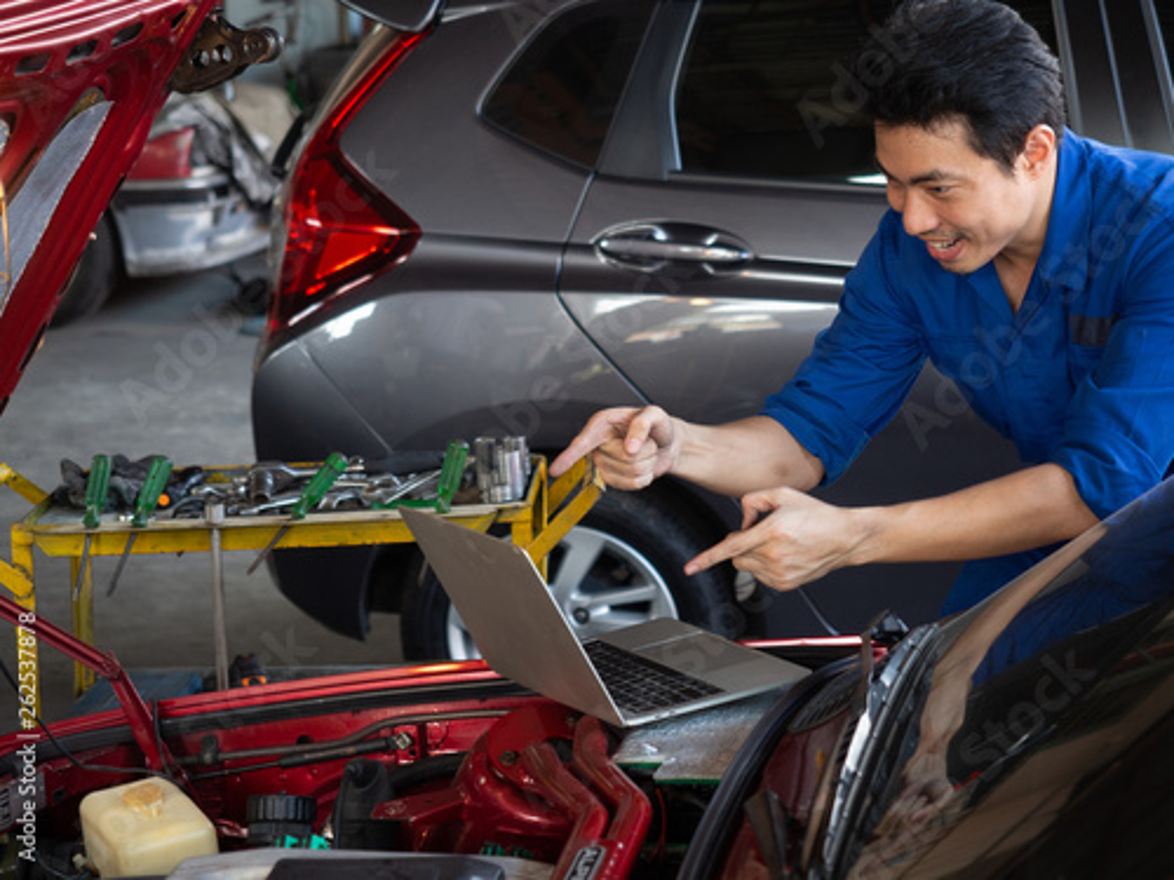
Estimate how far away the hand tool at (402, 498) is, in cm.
276.8
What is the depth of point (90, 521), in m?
2.736
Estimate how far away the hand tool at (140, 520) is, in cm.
274.4
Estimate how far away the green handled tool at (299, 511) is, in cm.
274.2
